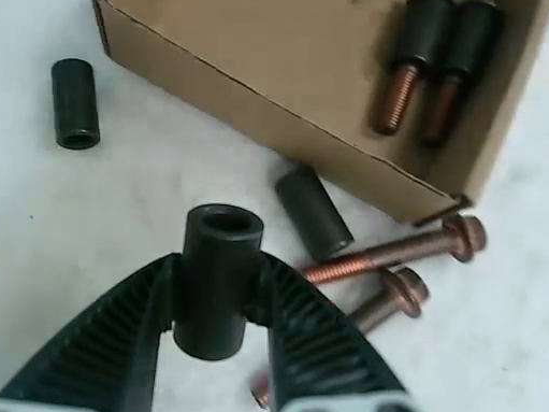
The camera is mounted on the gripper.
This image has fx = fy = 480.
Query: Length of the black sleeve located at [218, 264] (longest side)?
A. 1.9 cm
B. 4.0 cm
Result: B
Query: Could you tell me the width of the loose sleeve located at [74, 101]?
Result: 1.7 cm
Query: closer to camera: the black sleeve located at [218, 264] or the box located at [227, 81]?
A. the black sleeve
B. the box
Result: A
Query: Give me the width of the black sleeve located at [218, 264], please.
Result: 1.6 cm
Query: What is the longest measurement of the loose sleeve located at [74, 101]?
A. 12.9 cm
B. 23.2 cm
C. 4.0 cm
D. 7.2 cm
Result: C
